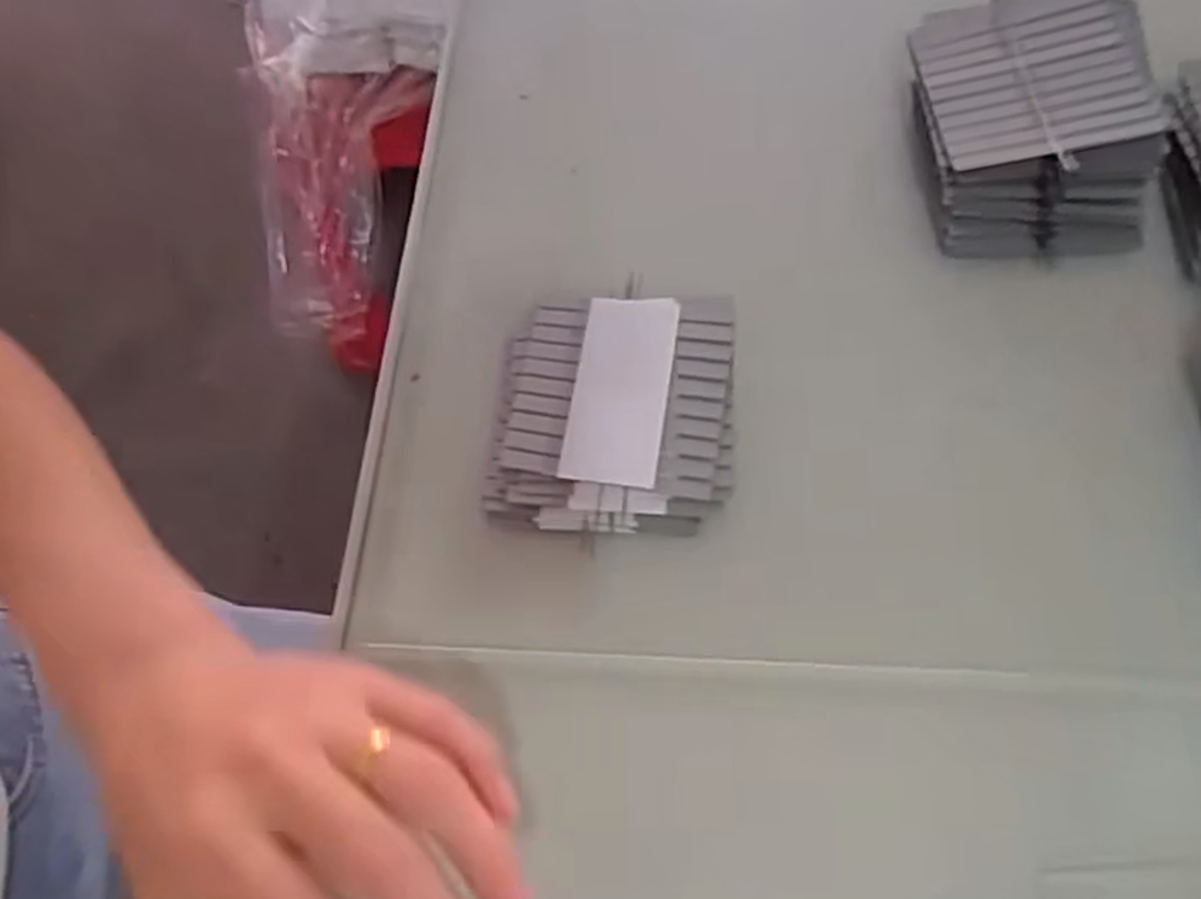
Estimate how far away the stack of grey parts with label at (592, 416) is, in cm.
35.9
